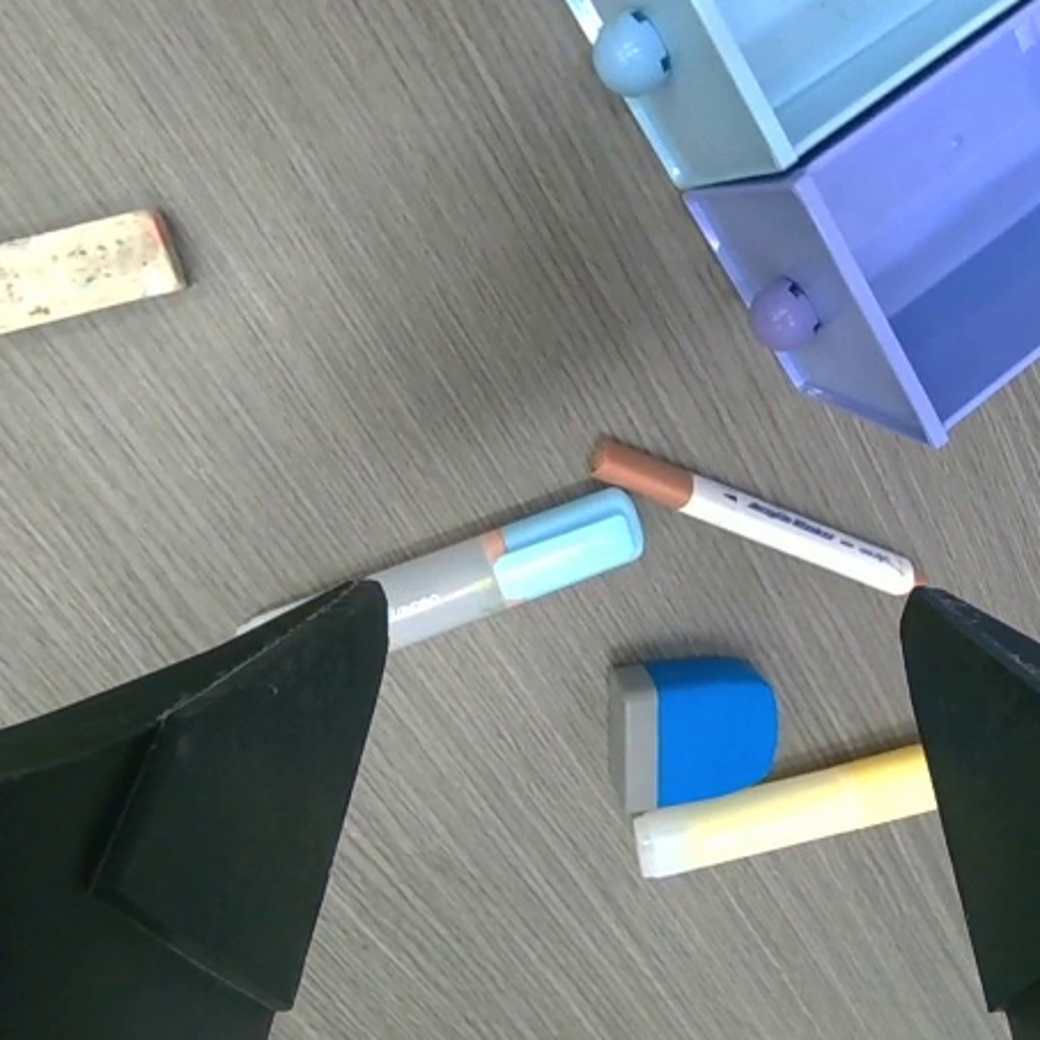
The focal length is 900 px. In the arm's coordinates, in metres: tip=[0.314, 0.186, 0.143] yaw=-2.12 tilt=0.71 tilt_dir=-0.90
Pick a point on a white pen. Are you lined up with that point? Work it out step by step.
White pen: pixel (618, 464)
Going straight down, the gripper lands at: (526, 462)
Offset right in the picture ≈ 0.026 m
Offset up in the picture ≈ 0.000 m
Picture right, in the arm's axes = (cos(yaw), sin(yaw)) = (cos(-2.12), sin(-2.12)) = (-0.522, -0.853)
Picture up, in the arm's axes = (-sin(yaw), cos(yaw)) = (0.853, -0.522)
Move = offset right × picture right + offset up × picture up = 0.026 × (-0.522, -0.853) + 0.000 × (0.853, -0.522) = (-0.014, -0.022) m
Target = tip + move = (0.314, 0.186) + (-0.014, -0.022) = (0.300, 0.164) m
Distance to move = √((-0.014)² + (-0.022)²) = 0.026 m
Lined up (within 0.02 m)? 0.026 ≥ 0.02, so no
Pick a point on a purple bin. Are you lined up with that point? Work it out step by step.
Purple bin: pixel (910, 269)
Going straight down, the gripper lands at: (526, 462)
Offset right in the picture ≈ 0.122 m
Offset up in the picture ≈ 0.058 m
Picture right, in the arm's axes = (cos(yaw), sin(yaw)) = (cos(-2.12), sin(-2.12)) = (-0.522, -0.853)
Picture up, in the arm's axes = (-sin(yaw), cos(yaw)) = (0.853, -0.522)
Move = offset right × picture right + offset up × picture up = 0.122 × (-0.522, -0.853) + 0.058 × (0.853, -0.522) = (-0.014, -0.134) m
Target = tip + move = (0.314, 0.186) + (-0.014, -0.134) = (0.300, 0.052) m
Distance to move = √((-0.014)² + (-0.134)²) = 0.135 m
Lined up (within 0.02 m)? 0.135 ≥ 0.02, so no
